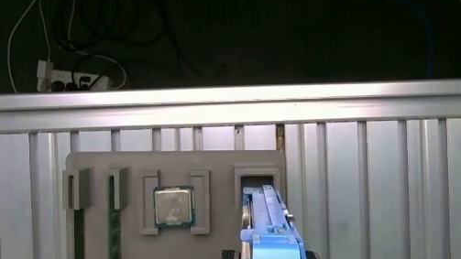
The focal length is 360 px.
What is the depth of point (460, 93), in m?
0.35
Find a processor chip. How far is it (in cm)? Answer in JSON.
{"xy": [174, 208], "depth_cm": 32.9}
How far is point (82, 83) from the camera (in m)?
1.18
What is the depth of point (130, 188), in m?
0.34
